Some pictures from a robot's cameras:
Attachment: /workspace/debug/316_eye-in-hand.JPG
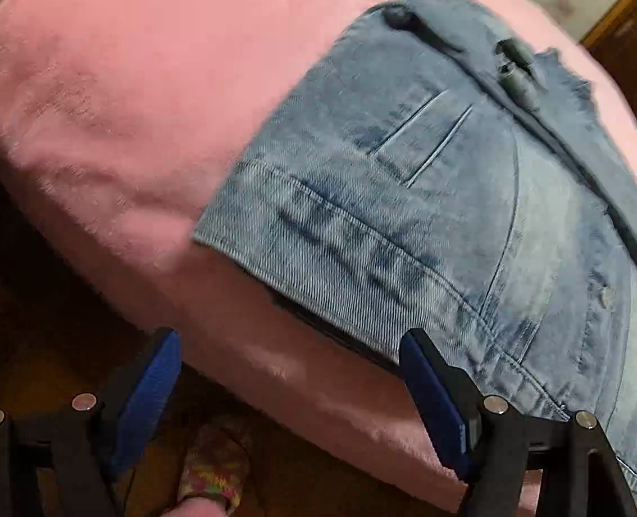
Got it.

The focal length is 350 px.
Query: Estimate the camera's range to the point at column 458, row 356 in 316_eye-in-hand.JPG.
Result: 15.9 centimetres.
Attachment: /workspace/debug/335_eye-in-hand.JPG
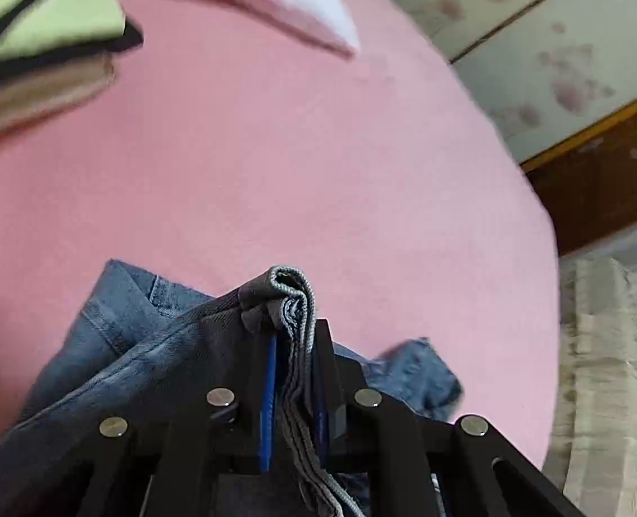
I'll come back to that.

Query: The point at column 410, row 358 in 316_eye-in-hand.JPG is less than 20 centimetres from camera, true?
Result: Yep.
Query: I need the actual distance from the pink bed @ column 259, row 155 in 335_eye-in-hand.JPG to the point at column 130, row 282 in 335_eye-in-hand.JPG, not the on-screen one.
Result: 18.7 centimetres.
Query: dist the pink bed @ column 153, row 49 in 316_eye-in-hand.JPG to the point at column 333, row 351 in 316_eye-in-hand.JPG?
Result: 21.1 centimetres.
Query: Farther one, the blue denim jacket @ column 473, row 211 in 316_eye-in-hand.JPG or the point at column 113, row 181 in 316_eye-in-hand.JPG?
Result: The blue denim jacket @ column 473, row 211 in 316_eye-in-hand.JPG.
